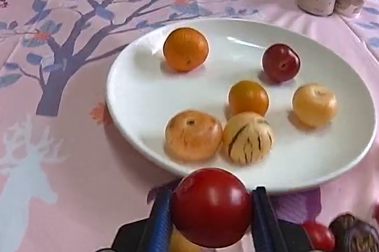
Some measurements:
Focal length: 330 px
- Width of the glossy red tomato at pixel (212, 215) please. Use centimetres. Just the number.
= 2.7
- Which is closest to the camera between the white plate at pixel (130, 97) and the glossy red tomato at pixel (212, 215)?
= glossy red tomato
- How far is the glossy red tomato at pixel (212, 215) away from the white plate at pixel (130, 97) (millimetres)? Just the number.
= 209
